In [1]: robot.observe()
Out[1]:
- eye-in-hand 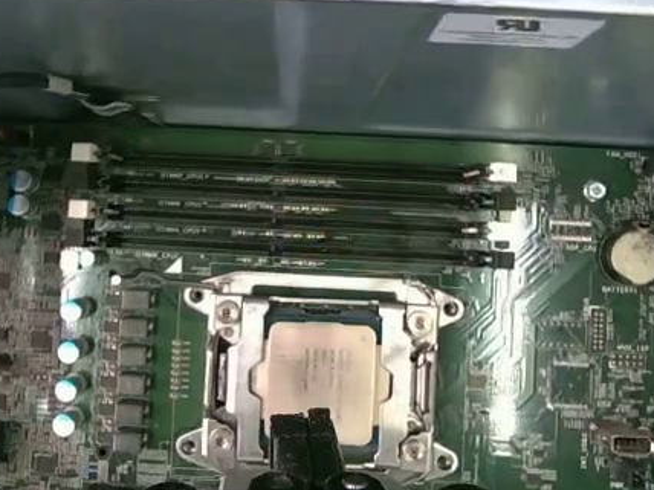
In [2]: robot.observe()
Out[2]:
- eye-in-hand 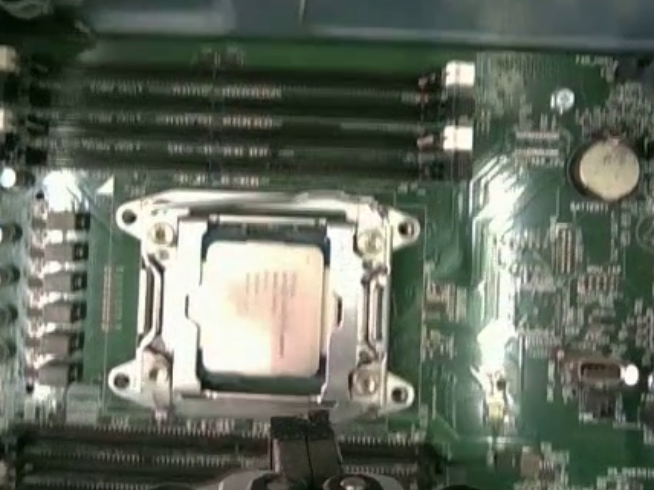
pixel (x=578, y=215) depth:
21.5 centimeters
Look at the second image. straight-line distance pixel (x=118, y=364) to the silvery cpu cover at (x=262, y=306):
5.4 centimeters
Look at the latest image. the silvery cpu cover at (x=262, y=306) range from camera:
19.8 centimeters
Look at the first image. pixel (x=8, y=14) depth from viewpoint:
12.2 centimeters
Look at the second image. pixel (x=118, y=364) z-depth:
20.3 centimeters
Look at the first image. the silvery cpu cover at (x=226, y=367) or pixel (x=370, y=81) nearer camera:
pixel (x=370, y=81)
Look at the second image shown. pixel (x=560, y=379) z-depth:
21.6 centimeters
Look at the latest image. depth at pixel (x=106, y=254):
20.1 centimeters
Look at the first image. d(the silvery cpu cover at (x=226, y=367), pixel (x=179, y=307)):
2.8 centimeters
